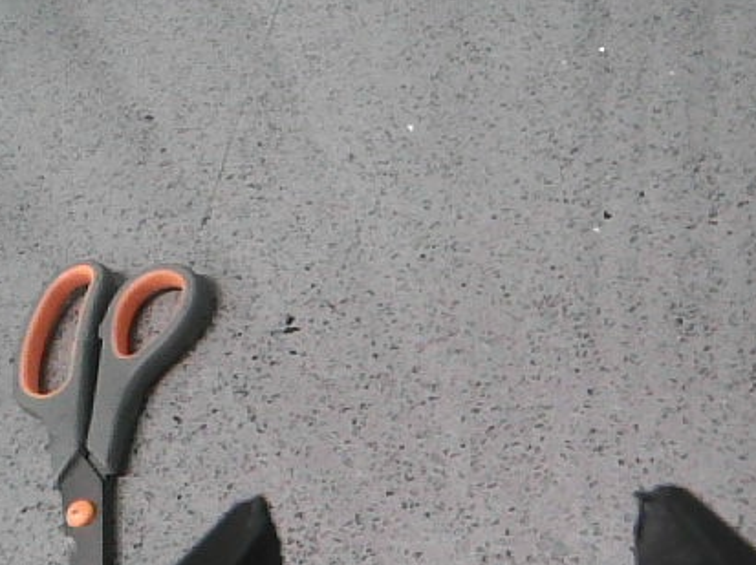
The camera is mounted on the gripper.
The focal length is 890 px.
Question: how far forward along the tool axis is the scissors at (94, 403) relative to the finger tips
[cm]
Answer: 21.2 cm along the approach axis.

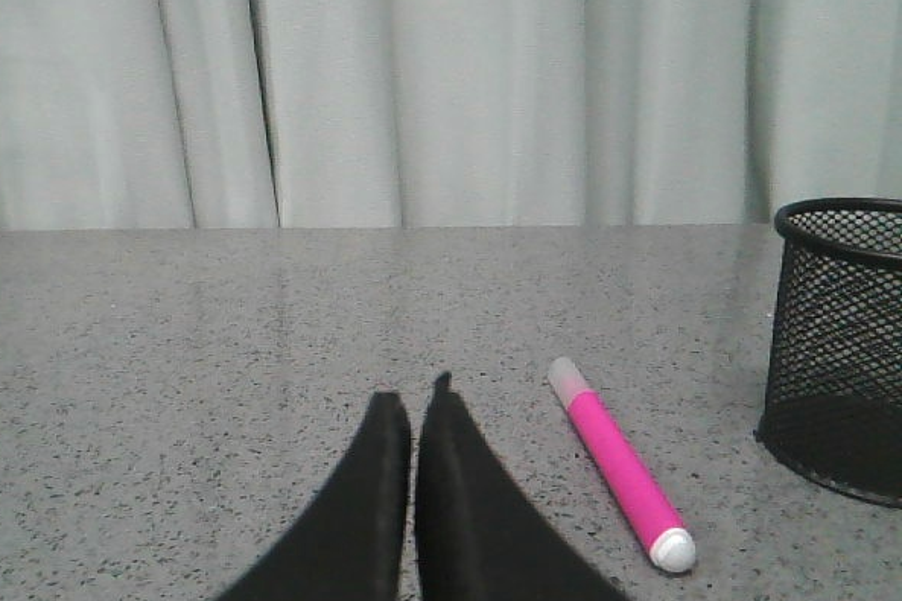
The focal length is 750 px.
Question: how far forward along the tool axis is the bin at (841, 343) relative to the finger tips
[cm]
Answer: 14.8 cm along the approach axis.

